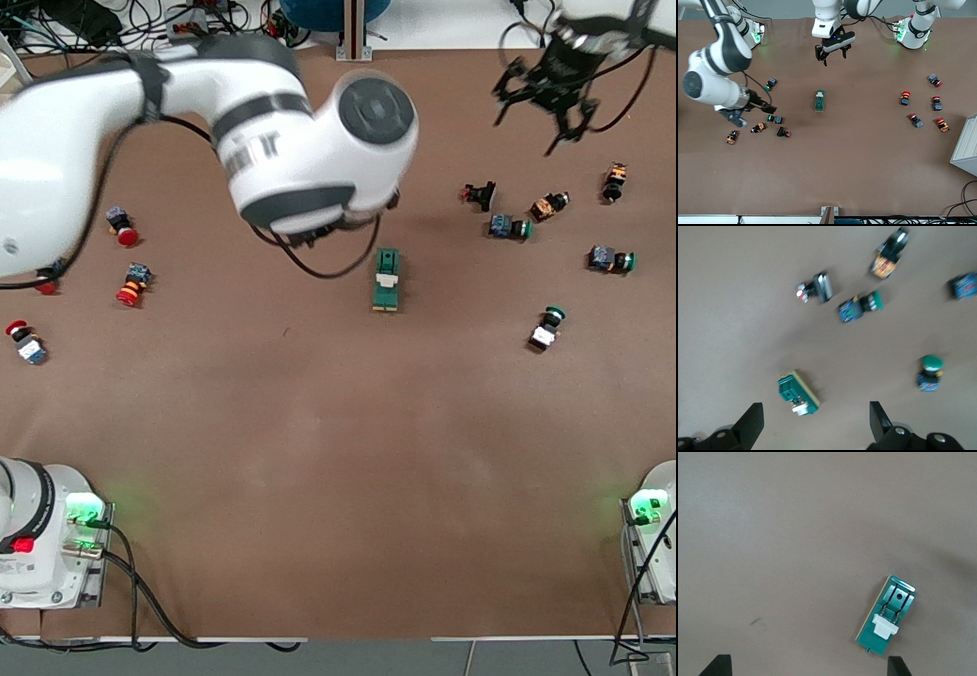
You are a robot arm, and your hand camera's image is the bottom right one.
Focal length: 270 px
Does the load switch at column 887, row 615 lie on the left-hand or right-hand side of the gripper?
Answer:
right
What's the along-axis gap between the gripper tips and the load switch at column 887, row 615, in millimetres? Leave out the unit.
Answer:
238
